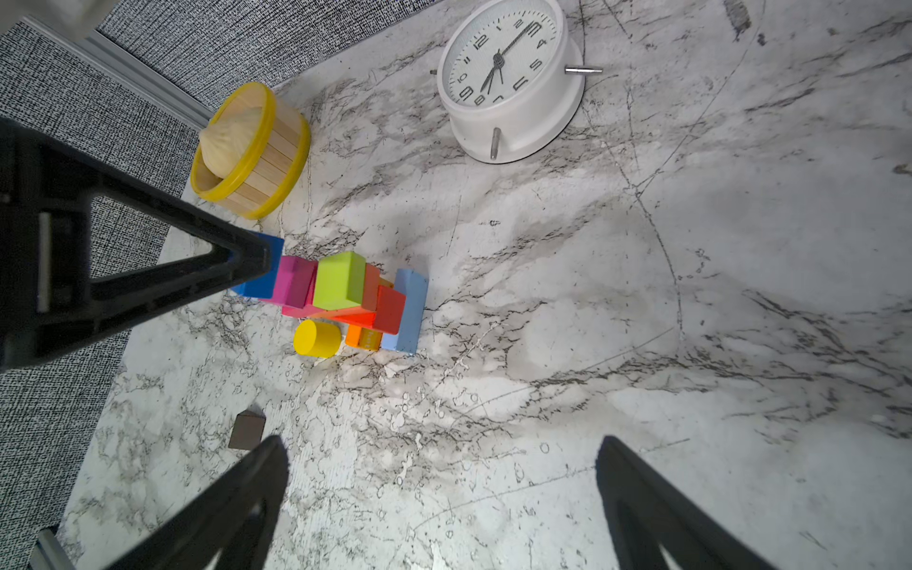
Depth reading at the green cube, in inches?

7.9

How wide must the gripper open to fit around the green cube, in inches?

1.3

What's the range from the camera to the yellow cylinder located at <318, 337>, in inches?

11.1

